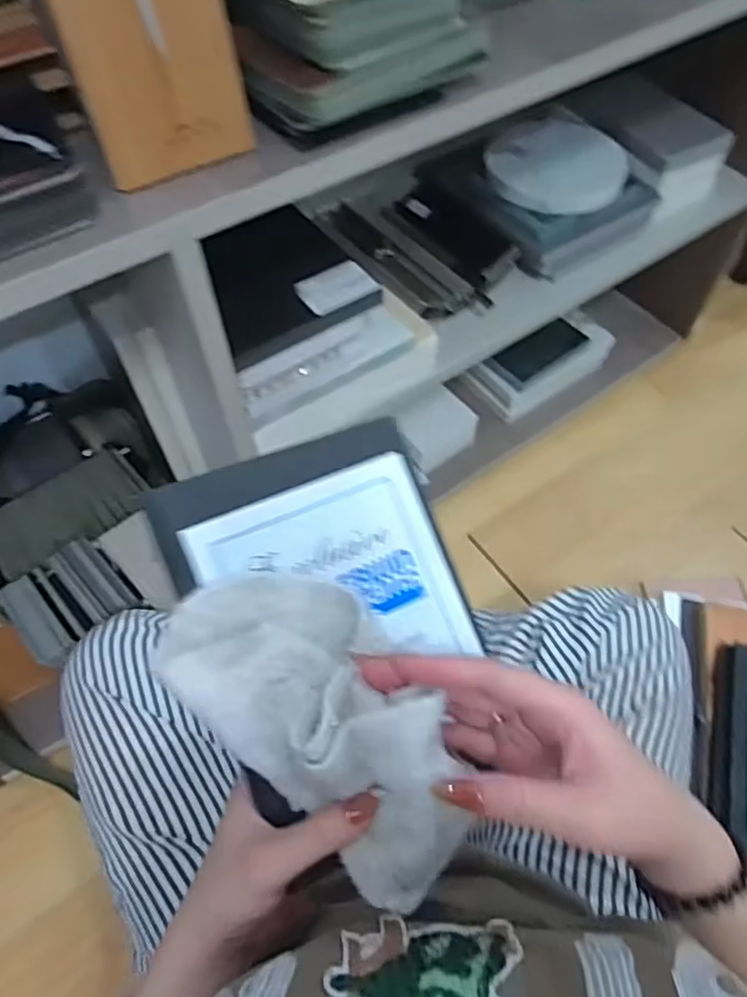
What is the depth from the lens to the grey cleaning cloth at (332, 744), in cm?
30.9
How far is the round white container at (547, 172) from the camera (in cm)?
71.9
